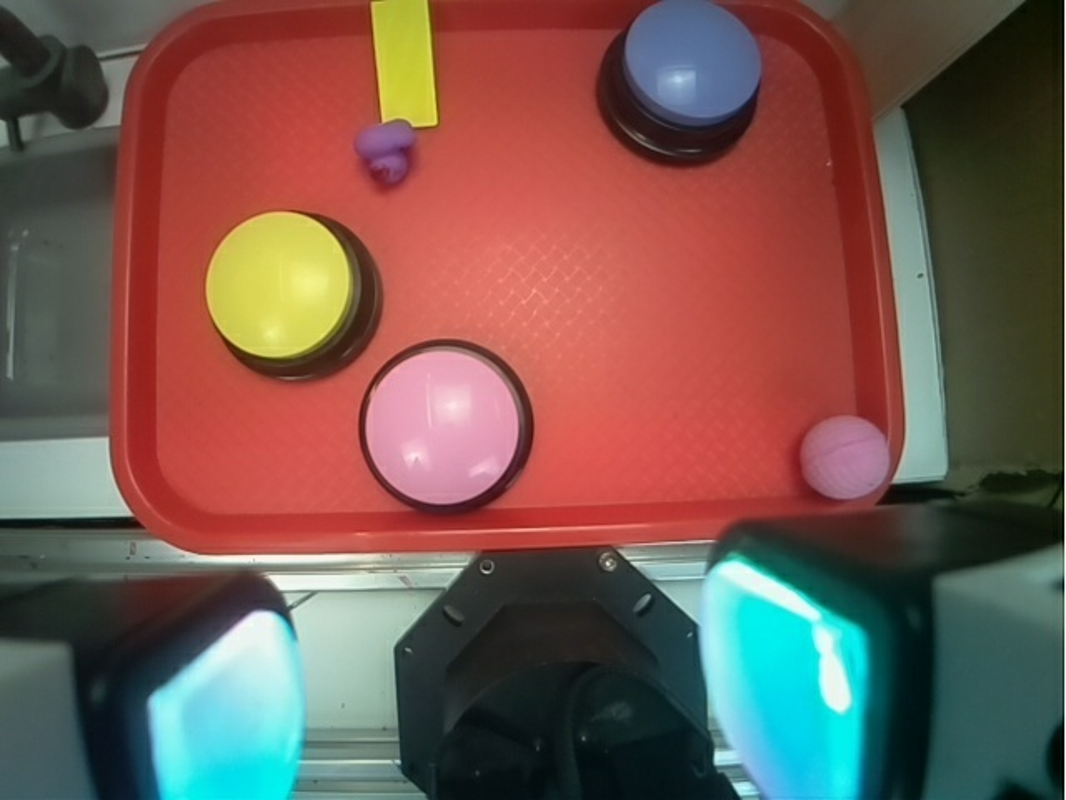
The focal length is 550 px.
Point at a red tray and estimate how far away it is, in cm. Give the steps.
Pixel: (502, 232)
Opposite edges: (114, 276), (890, 276)
Size in the image = 890 - 114 = 776 px
Real size ≈ 43.7 cm
Depth = focal length * real size / size in the image = 550 * 43.7 / 776 = 31.0 cm
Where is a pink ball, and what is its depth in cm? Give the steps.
Pixel: (845, 457)
Opposite edges: (844, 415), (844, 500)
Size in the image = 500 - 415 = 85 px
Real size ≈ 4.4 cm
Depth = focal length * real size / size in the image = 550 * 4.4 / 85 = 28.5 cm
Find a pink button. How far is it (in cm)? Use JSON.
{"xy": [447, 427], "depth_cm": 26.4}
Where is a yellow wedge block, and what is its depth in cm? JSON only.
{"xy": [402, 59], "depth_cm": 31.2}
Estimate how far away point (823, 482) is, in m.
0.276
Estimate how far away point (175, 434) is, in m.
0.307
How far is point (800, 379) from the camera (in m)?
0.308
